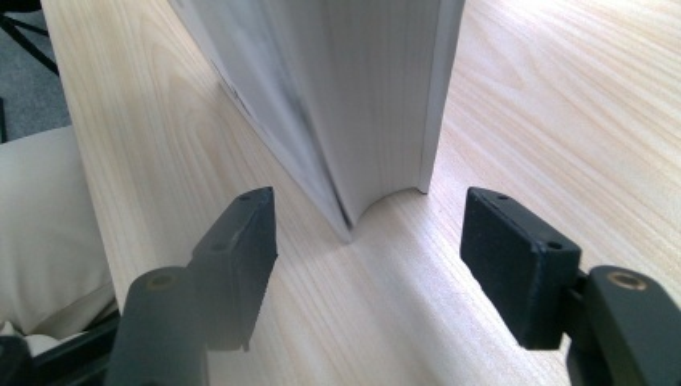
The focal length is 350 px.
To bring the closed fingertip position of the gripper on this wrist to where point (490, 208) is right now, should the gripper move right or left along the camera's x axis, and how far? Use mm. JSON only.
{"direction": "right", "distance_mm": 29}

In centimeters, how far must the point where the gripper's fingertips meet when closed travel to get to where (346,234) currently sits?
5.9

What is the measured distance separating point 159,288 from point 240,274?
16mm

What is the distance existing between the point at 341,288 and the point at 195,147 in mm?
121

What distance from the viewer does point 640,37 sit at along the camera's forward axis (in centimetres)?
20.4

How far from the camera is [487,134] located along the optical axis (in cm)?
18.7

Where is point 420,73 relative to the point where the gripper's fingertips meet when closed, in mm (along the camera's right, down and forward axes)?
(19, -49, 6)

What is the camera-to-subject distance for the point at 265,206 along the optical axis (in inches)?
3.67

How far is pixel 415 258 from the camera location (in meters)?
0.161

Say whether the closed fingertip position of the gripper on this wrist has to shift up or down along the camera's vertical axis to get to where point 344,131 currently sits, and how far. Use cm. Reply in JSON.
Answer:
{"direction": "up", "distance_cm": 3.1}

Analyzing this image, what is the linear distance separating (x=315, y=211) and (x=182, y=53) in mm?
162

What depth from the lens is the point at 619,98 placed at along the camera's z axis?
0.616 ft

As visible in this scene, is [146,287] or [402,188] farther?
[402,188]

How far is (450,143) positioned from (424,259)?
6.6cm

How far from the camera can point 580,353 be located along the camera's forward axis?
0.216 feet

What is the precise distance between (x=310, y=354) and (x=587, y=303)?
0.368ft

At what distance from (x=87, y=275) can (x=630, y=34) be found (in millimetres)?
446

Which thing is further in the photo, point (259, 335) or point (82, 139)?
point (82, 139)

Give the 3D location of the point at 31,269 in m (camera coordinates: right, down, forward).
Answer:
(-0.261, 0.064, 0.293)

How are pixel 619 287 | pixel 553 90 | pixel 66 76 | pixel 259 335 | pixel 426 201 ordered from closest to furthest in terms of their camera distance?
pixel 619 287 < pixel 259 335 < pixel 426 201 < pixel 553 90 < pixel 66 76

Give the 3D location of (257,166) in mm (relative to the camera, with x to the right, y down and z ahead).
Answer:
(-45, -15, 194)

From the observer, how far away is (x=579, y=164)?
173mm

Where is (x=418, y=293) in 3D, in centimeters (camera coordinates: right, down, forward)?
(3.5, 4.4, 15.4)

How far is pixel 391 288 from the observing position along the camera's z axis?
0.156 meters

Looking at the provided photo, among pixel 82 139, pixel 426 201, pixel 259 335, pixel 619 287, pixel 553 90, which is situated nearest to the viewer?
pixel 619 287

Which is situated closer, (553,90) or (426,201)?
(426,201)

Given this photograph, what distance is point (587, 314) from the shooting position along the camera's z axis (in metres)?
0.064
